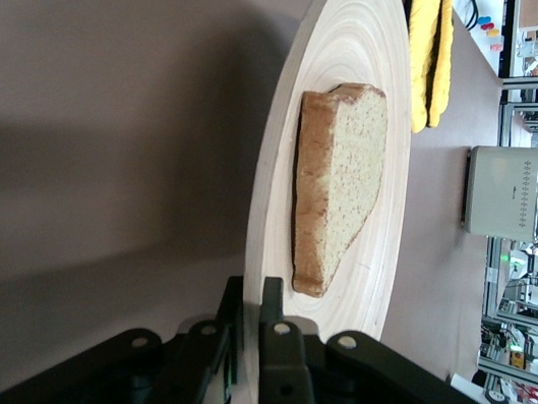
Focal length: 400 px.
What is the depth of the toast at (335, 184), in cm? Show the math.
Physical size ~ 12.1 cm
Opposite edges: (323, 294), (348, 83)
Size in pixels = sqrt((348 - 323)**2 + (294 - 83)**2) = 212 px
Depth = focal length * physical size / size in pixels = 400 * 12.1 / 212 = 22.8 cm
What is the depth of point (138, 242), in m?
0.22
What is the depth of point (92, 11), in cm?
19.2
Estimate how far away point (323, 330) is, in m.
0.28
